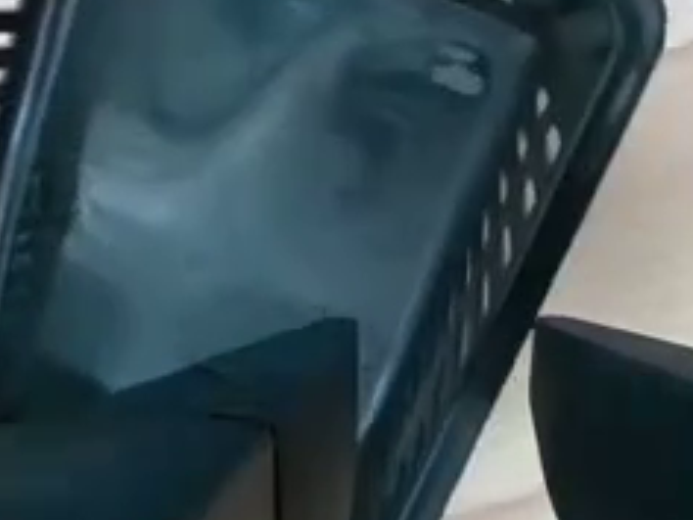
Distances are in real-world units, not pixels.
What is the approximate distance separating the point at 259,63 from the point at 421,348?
0.185 feet

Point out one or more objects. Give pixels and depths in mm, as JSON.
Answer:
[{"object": "black basket", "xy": [145, 113], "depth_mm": 174}]

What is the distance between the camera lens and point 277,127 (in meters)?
0.167

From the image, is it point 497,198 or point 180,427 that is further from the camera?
point 497,198

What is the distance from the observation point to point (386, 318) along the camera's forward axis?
6.71 inches

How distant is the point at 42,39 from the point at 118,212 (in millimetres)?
35

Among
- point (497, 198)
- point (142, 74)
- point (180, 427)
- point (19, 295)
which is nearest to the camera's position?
point (180, 427)

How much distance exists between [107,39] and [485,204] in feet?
0.246

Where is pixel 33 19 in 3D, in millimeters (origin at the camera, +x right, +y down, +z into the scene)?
(-57, -44, 172)

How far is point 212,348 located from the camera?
0.184 m

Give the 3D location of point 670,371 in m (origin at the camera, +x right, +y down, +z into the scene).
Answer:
(0.025, 0.009, 0.075)

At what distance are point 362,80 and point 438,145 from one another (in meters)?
0.017

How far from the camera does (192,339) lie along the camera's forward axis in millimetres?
185

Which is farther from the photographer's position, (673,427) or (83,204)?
(83,204)

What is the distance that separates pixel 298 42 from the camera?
0.161 metres

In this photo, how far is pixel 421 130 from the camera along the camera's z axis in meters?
0.159

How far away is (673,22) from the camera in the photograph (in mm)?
143

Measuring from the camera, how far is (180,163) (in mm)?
175
